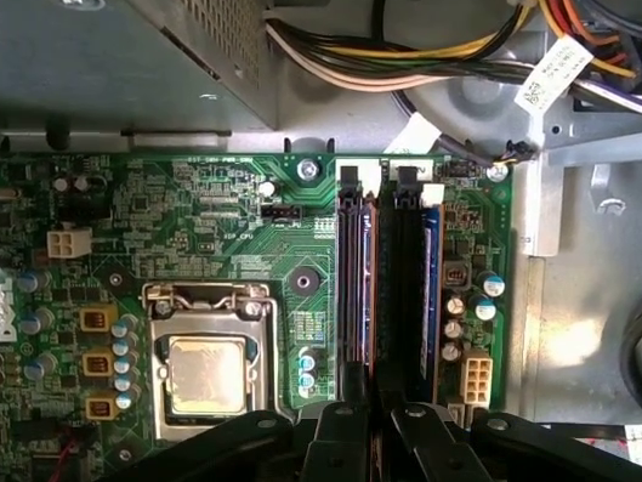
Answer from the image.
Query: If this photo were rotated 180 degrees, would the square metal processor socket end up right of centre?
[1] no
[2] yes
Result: [2]
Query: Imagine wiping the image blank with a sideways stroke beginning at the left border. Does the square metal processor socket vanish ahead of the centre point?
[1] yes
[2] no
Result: [1]
